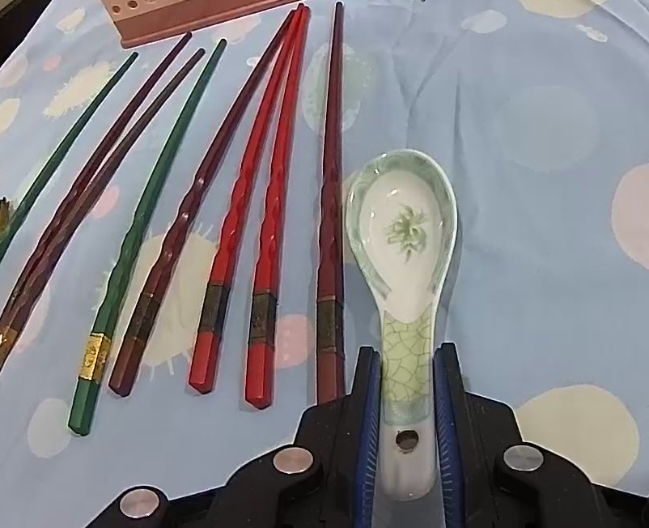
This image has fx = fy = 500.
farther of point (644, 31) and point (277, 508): point (644, 31)
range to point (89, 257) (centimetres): 22.5
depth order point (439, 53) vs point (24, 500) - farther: point (439, 53)
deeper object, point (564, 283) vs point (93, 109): point (93, 109)
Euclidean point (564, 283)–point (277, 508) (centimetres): 11.5
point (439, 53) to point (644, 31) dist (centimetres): 10.2
